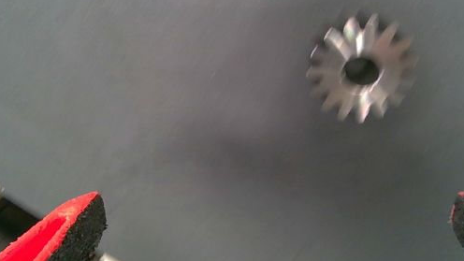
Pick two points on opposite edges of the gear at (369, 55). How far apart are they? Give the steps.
Actual size ~ 3.8 cm
Endpoints: (337, 106), (389, 25)
Size in the image = sqrt((389 - 337)**2 + (106 - 25)**2) = 96 px
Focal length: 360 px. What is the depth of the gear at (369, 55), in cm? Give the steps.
Distance from the camera = focal length * actual size / size in the image = 360 * 3.8 / 96 = 14.2 cm
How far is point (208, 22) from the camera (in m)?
0.17
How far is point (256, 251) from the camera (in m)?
0.23
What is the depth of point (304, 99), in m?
0.17
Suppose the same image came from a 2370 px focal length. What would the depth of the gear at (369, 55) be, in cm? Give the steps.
Distance from the camera = focal length * actual size / size in the image = 2370 * 3.8 / 96 = 93.8 cm
